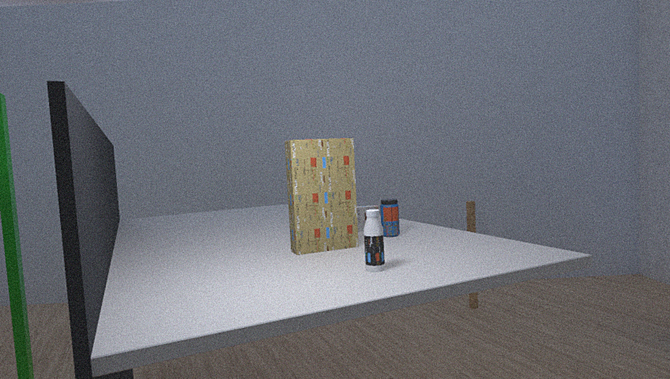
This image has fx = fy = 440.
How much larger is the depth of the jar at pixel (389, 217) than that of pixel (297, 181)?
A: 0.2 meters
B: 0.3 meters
A: 0.2 meters
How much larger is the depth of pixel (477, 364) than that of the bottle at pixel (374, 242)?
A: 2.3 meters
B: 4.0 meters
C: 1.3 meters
C: 1.3 meters
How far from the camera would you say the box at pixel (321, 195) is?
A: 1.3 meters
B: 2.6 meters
A: 1.3 meters
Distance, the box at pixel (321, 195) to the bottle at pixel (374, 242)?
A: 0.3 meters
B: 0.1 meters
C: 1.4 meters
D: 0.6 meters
A: 0.3 meters
